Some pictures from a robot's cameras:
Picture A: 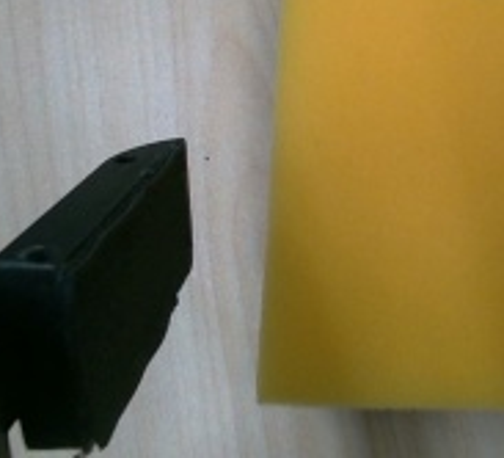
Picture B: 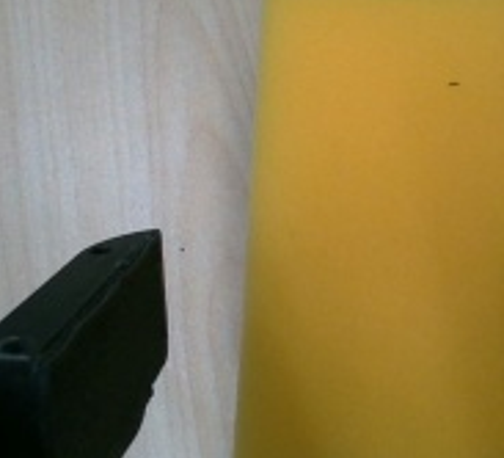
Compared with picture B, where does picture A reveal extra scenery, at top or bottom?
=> Bottom.
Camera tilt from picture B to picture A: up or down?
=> Down.
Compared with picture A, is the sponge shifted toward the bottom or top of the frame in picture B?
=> Bottom.
